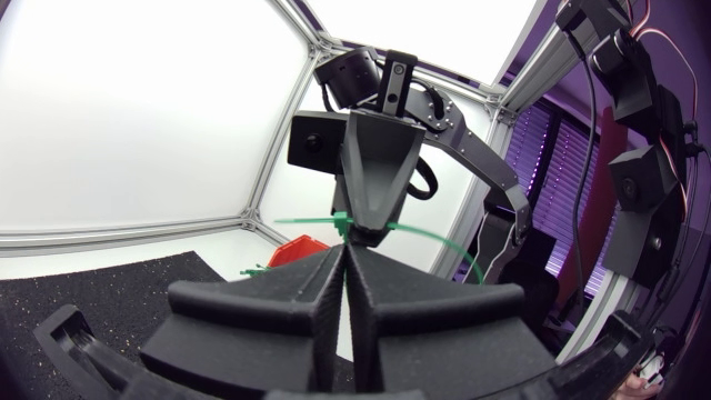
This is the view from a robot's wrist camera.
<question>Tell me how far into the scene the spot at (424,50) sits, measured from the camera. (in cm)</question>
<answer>66.0 cm</answer>
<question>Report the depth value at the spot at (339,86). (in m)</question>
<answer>0.237 m</answer>
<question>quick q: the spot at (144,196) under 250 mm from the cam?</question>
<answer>nope</answer>
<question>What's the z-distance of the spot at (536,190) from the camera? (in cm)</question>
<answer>198.0 cm</answer>
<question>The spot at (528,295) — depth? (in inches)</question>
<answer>37.3 in</answer>
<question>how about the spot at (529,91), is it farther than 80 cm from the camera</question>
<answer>nope</answer>
